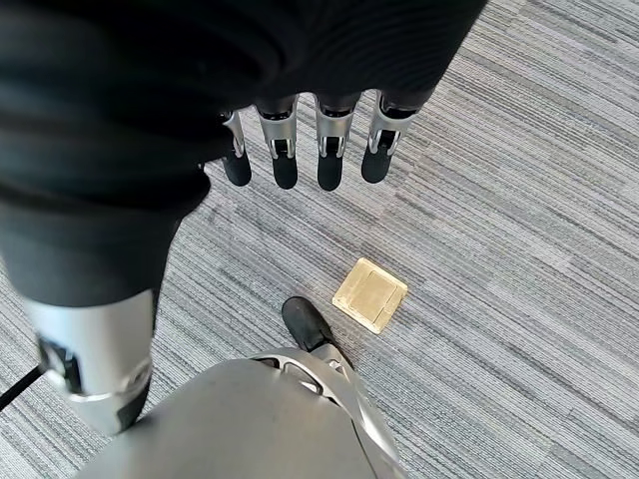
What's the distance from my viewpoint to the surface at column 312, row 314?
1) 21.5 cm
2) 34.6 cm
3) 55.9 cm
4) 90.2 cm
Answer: 3) 55.9 cm
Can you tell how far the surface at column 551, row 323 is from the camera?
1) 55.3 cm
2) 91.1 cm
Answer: 1) 55.3 cm
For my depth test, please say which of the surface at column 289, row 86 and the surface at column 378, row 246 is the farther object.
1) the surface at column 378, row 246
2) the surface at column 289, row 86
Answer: 1) the surface at column 378, row 246
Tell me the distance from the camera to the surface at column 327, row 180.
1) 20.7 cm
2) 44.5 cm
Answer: 1) 20.7 cm
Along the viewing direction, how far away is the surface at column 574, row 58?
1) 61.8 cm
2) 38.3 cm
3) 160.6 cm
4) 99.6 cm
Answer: 1) 61.8 cm
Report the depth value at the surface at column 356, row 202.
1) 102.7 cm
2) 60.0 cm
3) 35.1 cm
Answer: 2) 60.0 cm
